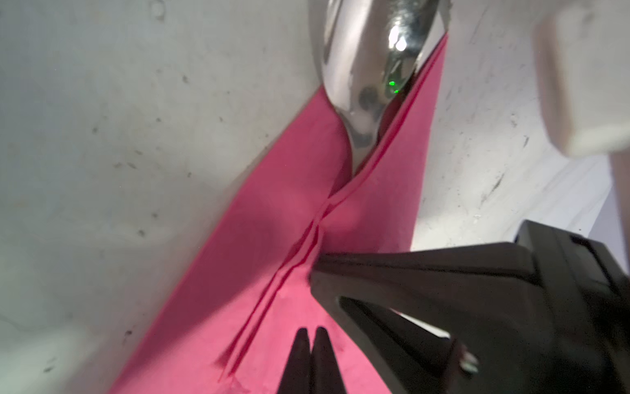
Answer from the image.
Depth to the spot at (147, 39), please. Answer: 6.8 cm from the camera.
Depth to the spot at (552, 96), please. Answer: 6.1 cm from the camera.
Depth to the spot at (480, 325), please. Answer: 7.6 cm from the camera.
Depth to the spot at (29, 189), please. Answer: 6.6 cm from the camera.
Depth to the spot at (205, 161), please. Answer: 8.6 cm from the camera.
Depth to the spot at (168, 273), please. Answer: 9.4 cm from the camera.
